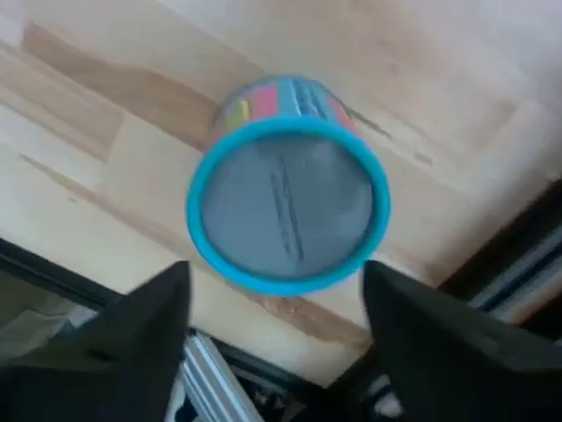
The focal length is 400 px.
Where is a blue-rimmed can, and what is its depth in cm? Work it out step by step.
Pixel: (288, 185)
Edges: (195, 246), (362, 140)
Apparent size = sqrt((362 - 195)^2 + (246 - 140)^2) = 198 px
True size ≈ 6.4 cm
Depth = focal length * true size / apparent size = 400 * 6.4 / 198 = 12.9 cm
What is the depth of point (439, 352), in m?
0.071
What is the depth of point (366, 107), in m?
0.173
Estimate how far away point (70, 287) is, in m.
0.233
